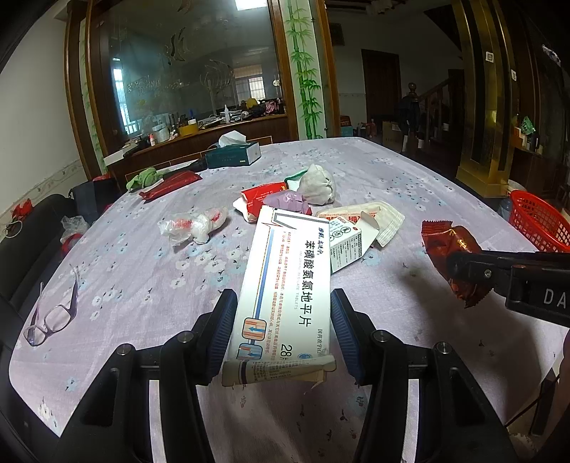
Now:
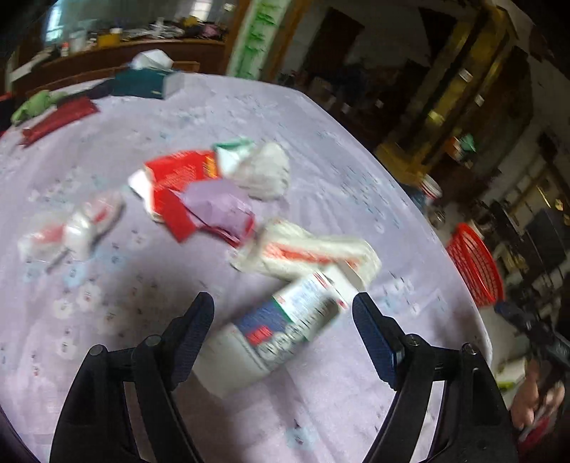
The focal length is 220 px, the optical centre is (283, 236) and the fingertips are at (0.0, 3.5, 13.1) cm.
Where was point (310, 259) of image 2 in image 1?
[344, 219]
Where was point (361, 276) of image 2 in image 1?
[378, 220]
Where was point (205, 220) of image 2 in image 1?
[277, 208]
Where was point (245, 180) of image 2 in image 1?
[304, 191]
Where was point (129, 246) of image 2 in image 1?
[233, 235]
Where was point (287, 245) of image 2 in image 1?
[328, 213]
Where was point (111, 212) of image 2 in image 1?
[221, 217]
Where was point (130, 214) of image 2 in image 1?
[234, 222]
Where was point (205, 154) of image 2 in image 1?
[280, 185]
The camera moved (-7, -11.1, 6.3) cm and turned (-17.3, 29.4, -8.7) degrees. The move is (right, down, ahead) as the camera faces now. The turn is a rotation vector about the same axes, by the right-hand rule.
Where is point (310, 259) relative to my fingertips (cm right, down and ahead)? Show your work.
Match in image 1: (344, 219)
Lens distortion: small
Without the rotation = (344, 219) rotated by (17.3, -29.4, 8.7) degrees = (236, 149)
Disparity in y = 149 - 259 = -110 px
Pixels from centre = 149 - 236 = -87 px
Depth = (focal length · move down - pixels from centre · move ahead) / disparity = (220 · (-11.1) - (-87) · 6.3) / (-110) = (-2442 - (-548.1)) / (-110) = -1893.9 / (-110) = 17.2 cm
Right of the camera = (x - centre x) · depth / focal length = (310 - 283) · 17.2 / 220 = 2.1 cm
Down from the camera = (y - centre y) · depth / focal length = (259 - 236) · 17.2 / 220 = 1.8 cm
From the fingertips = (right, down, depth) - fingertips = (2.1, 1.8, 17.2) - (0.0, 3.5, 13.1) = (2.1, -1.7, 4.1) cm
Would the fingertips close on that exact spot? no
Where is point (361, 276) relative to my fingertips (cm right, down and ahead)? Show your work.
Match in image 1: (378, 220)
Lens distortion: small
Without the rotation = (378, 220) rotated by (17.3, -29.4, 8.7) degrees = (268, 159)
Disparity in y = 159 - 276 = -117 px
Pixels from centre = 159 - 236 = -77 px
Depth = (focal length · move down - pixels from centre · move ahead) / disparity = (220 · (-11.1) - (-77) · 6.3) / (-117) = (-2442 - (-485.1)) / (-117) = -1956.9 / (-117) = 16.7 cm
Right of the camera ≈ 6.3 cm
Down from the camera ≈ 3.2 cm
From the fingertips = (right, down, depth) - fingertips = (6.3, 3.2, 16.7) - (0.0, 3.5, 13.1) = (6.3, -0.3, 3.6) cm
Would the fingertips close on that exact spot? no
